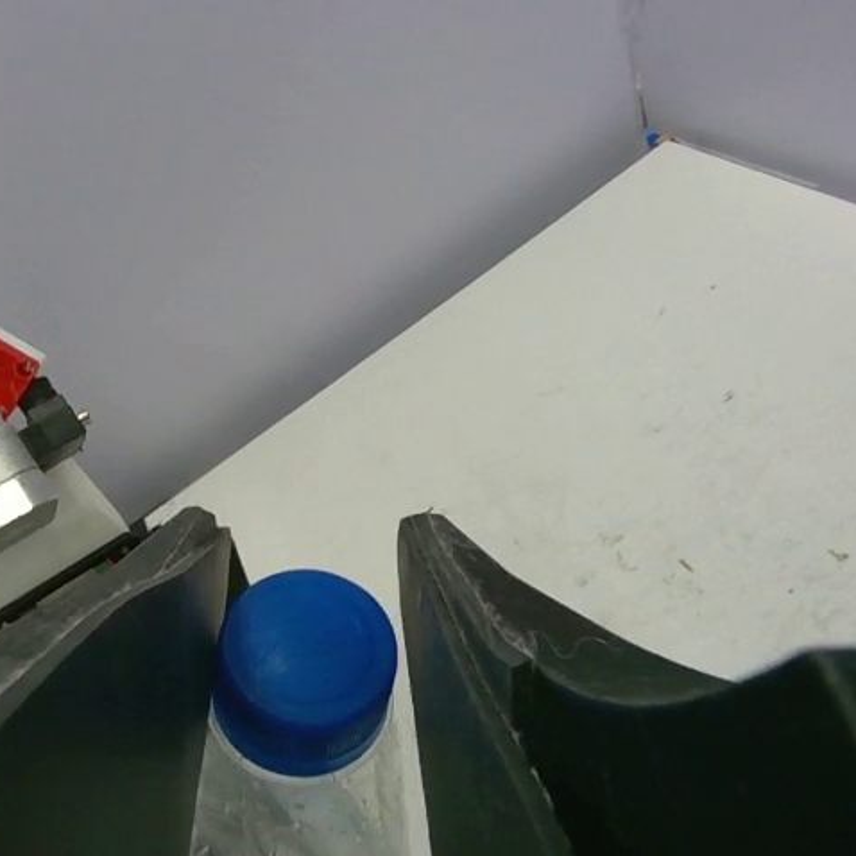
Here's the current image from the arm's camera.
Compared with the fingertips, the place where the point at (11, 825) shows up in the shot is lower.
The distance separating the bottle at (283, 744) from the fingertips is 4.8 centimetres.
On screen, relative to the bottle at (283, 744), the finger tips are higher.
